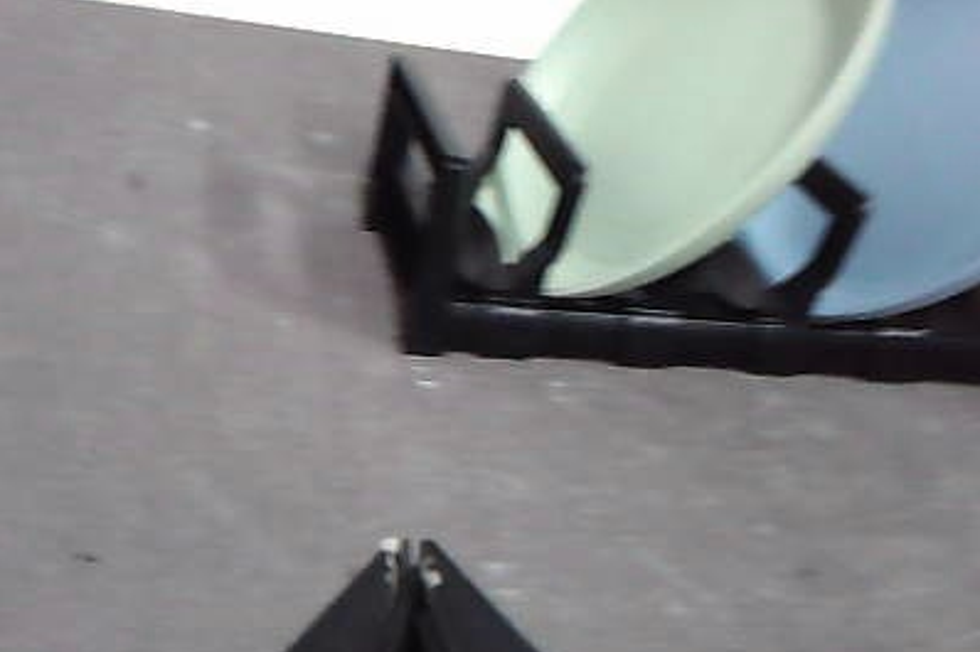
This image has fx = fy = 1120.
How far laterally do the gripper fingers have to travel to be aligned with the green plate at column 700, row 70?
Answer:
Right 12.4 centimetres.
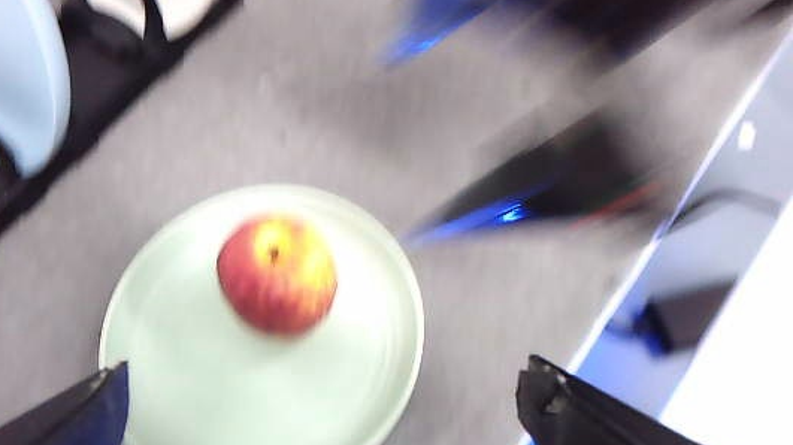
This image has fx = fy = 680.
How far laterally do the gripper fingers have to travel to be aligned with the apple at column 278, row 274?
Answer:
Left 2.7 centimetres.
